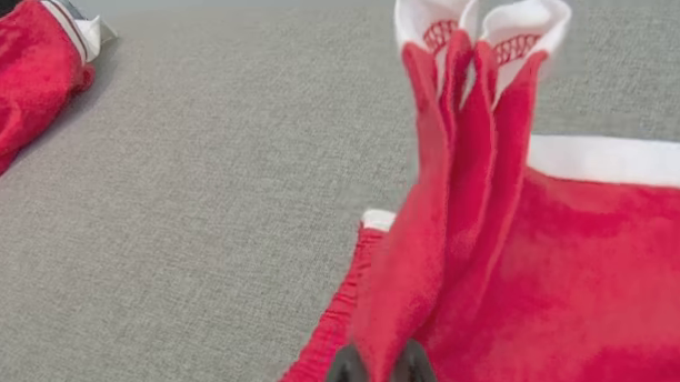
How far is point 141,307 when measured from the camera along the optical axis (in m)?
0.24

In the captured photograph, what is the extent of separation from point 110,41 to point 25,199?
167 mm

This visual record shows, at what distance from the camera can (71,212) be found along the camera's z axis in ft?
1.04

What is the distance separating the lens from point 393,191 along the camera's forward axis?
0.23 meters

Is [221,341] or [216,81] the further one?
[216,81]

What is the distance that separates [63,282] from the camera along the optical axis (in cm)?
27.8

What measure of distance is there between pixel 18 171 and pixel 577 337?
1.202ft

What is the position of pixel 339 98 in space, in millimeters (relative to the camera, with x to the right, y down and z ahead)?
(0, -45, 293)

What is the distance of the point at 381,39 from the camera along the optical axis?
0.32 metres

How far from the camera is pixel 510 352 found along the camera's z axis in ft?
0.47

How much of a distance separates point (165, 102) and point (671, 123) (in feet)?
0.91

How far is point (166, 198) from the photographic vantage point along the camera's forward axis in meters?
0.29

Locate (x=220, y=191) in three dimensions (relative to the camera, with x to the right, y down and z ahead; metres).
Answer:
(-0.058, 0.001, 0.275)

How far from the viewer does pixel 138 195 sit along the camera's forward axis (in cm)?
30.1

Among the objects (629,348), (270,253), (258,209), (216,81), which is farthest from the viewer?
(216,81)

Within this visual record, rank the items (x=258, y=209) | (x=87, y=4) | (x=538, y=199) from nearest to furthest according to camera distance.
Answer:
(x=538, y=199) < (x=258, y=209) < (x=87, y=4)

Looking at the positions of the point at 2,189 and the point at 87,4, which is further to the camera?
the point at 87,4

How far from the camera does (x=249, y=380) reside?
7.71 inches

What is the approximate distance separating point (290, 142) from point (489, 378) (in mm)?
172

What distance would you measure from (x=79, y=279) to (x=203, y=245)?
73 mm

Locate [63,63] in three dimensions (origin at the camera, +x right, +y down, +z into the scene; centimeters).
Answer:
(-17.9, -8.0, 38.8)

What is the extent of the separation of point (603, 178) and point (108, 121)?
0.30 metres

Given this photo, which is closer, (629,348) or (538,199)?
(629,348)
